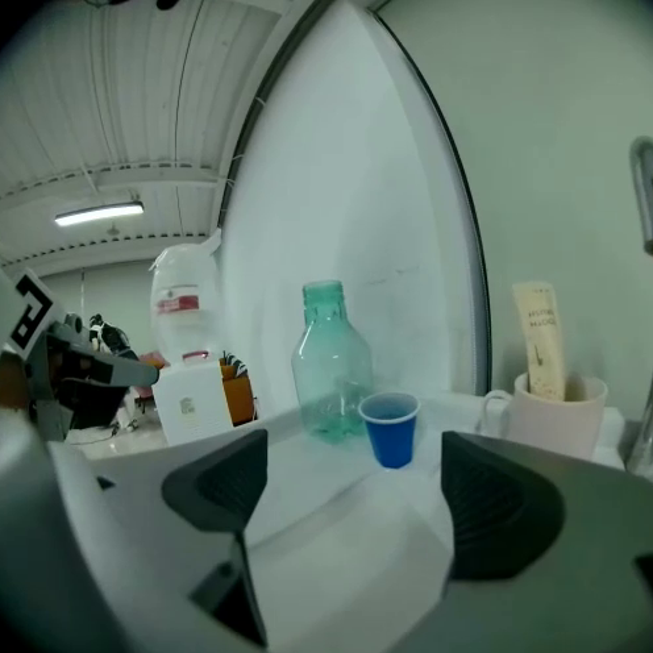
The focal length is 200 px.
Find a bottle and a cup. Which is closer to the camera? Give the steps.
Bottle: at (332, 362), depth ≈ 28.0 cm
Cup: at (390, 428), depth ≈ 20.3 cm
Comparison: 20.3 < 28.0
Closer to the camera: cup
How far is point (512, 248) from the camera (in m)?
0.277
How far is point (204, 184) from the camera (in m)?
1.692
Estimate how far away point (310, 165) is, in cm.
50.3
